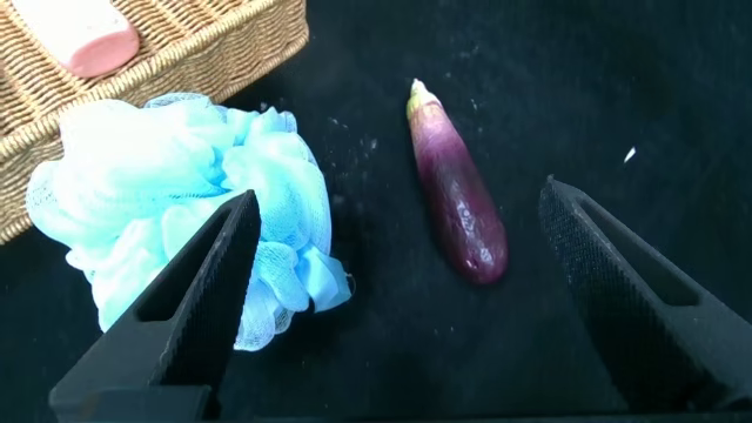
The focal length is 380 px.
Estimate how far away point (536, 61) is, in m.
0.355
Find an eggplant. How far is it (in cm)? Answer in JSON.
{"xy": [457, 201], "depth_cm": 25.5}
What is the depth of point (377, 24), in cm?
34.0
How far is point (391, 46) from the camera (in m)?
0.334
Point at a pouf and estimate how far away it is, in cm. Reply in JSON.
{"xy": [187, 217], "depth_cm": 15.5}
